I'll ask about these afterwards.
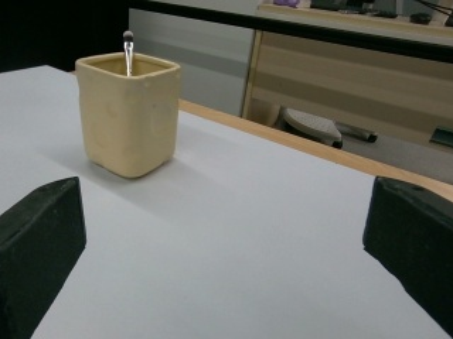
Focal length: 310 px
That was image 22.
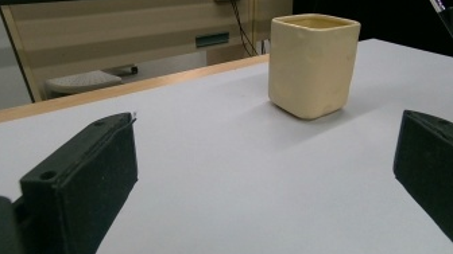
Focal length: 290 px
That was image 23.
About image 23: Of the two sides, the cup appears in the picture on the right.
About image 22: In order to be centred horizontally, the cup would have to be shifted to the right.
